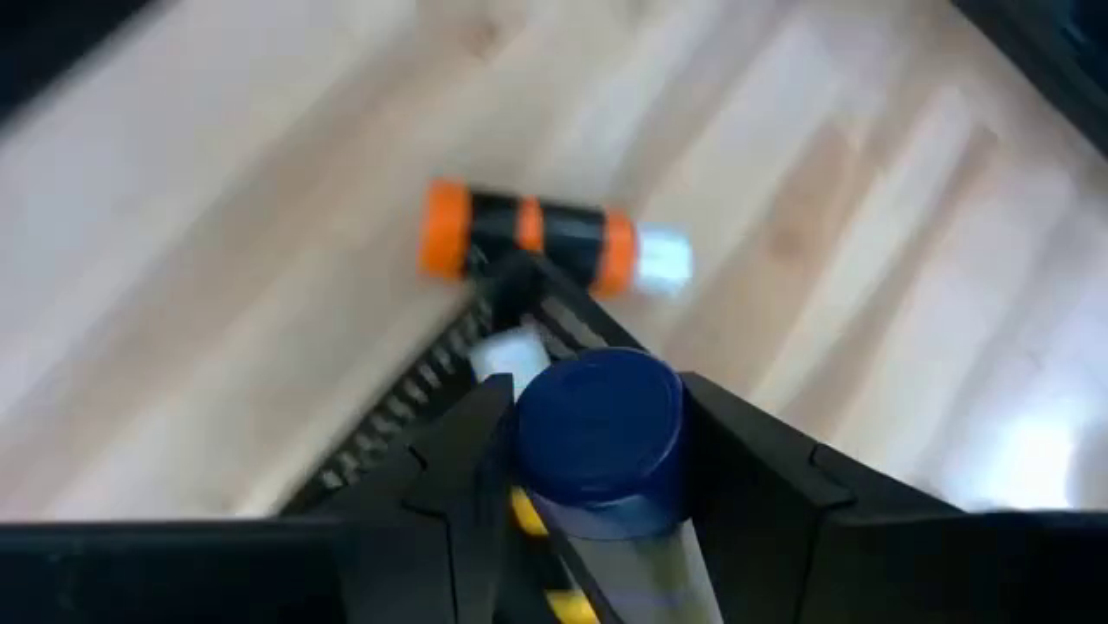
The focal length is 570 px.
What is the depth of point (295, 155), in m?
0.21
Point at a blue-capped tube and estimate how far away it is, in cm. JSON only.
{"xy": [594, 430], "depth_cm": 8.9}
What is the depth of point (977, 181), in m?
0.29
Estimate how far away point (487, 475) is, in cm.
7.3
